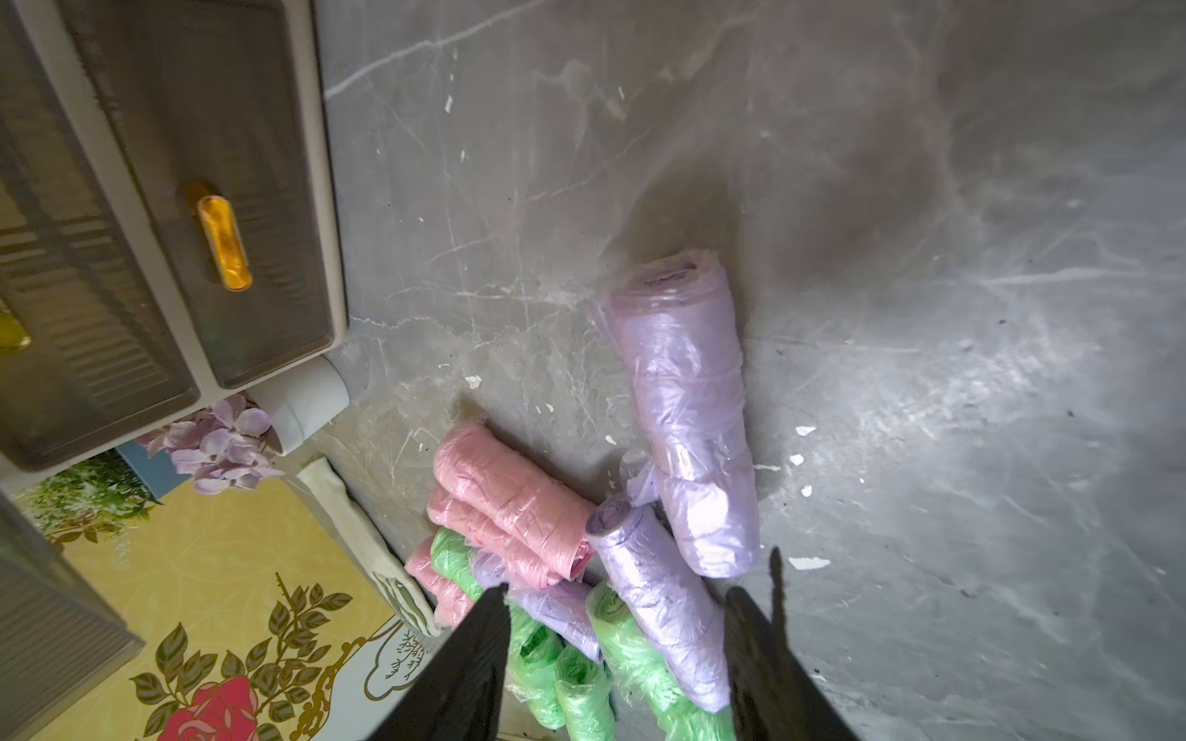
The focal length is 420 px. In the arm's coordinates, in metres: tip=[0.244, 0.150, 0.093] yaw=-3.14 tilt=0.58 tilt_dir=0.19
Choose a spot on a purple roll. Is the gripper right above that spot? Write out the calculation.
Purple roll: pixel (669, 600)
Spot straight below the gripper: (704, 455)
Offset right in the picture ≈ -0.006 m
Offset up in the picture ≈ -0.089 m
Picture right, in the arm's axes = (cos(yaw), sin(yaw)) = (cos(-3.14), sin(-3.14)) = (-1.000, -0.002)
Picture up, in the arm's axes = (-sin(yaw), cos(yaw)) = (0.002, -1.000)
Move = offset right × picture right + offset up × picture up = -0.006 × (-1.000, -0.002) + (-0.089) × (0.002, -1.000) = (0.006, 0.089) m
New position = tip + move = (0.244, 0.150) + (0.006, 0.089) = (0.250, 0.239) m
Length of the move = √(0.006² + 0.089²) = 0.089 m
Lined up (within 0.02 m)? 0.089 ≥ 0.02, so no
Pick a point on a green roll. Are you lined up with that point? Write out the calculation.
Green roll: pixel (582, 677)
Spot straight below the gripper: (704, 455)
Offset right in the picture ≈ -0.065 m
Offset up in the picture ≈ -0.250 m
Picture right, in the arm's axes = (cos(yaw), sin(yaw)) = (cos(-3.14), sin(-3.14)) = (-1.000, -0.002)
Picture up, in the arm's axes = (-sin(yaw), cos(yaw)) = (0.002, -1.000)
Move = offset right × picture right + offset up × picture up = -0.065 × (-1.000, -0.002) + (-0.250) × (0.002, -1.000) = (0.065, 0.250) m
New position = tip + move = (0.244, 0.150) + (0.065, 0.250) = (0.309, 0.400) m
Length of the move = √(0.065² + 0.250²) = 0.258 m
Lined up (within 0.02 m)? 0.258 ≥ 0.02, so no
